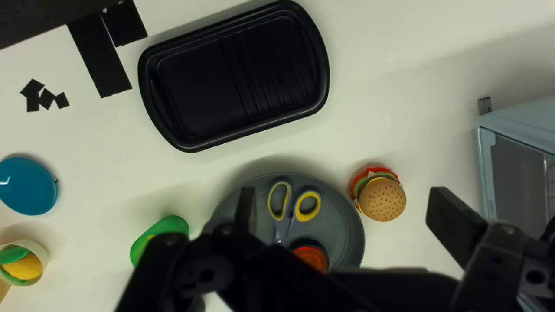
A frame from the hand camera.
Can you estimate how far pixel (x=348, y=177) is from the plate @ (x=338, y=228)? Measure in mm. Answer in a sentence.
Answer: The actual distance between the plate @ (x=338, y=228) and pixel (x=348, y=177) is close to 88 mm.
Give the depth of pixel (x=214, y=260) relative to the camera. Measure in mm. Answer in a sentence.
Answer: From the viewpoint of this photo, pixel (x=214, y=260) is 112 mm away.
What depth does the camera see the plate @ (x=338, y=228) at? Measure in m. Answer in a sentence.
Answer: Looking through the camera, the plate @ (x=338, y=228) is about 0.520 m away.
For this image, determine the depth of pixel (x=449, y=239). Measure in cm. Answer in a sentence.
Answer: The depth of pixel (x=449, y=239) is 13.8 cm.
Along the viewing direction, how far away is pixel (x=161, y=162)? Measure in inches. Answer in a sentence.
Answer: Along the camera's viewing axis, pixel (x=161, y=162) is 19.4 in out.
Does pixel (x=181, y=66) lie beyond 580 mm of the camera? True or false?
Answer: false
